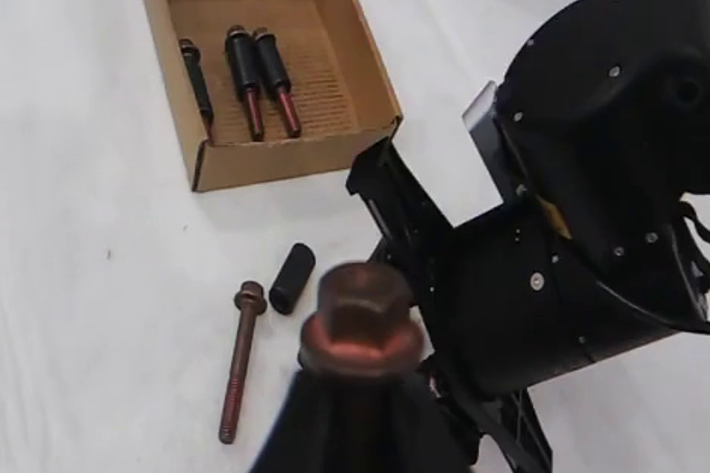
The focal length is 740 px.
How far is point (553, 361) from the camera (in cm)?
27.3
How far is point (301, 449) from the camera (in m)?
0.093
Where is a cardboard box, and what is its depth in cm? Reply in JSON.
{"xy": [299, 153], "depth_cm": 41.3}
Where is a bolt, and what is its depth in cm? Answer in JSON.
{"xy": [355, 316], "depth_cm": 9.8}
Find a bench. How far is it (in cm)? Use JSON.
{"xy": [20, 330], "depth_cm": 33.9}
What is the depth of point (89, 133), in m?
0.412
